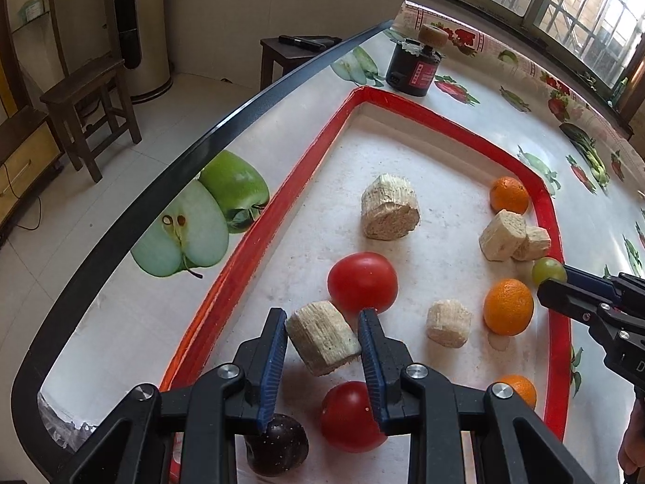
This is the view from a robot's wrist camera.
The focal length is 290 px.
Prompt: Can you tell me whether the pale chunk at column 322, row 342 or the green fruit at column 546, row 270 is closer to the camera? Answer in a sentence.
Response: The nearer to the camera, of the pale chunk at column 322, row 342 and the green fruit at column 546, row 270, is the pale chunk.

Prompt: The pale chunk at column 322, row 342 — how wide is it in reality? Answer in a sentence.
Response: In reality, the pale chunk at column 322, row 342 is 2 centimetres wide.

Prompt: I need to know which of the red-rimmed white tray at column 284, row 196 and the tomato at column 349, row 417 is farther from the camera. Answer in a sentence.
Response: As for the red-rimmed white tray at column 284, row 196 and the tomato at column 349, row 417, the farther away is the red-rimmed white tray.

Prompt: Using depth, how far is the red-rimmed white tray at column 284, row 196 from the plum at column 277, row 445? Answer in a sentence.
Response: distance from the red-rimmed white tray at column 284, row 196 to the plum at column 277, row 445 is roughly 12 centimetres

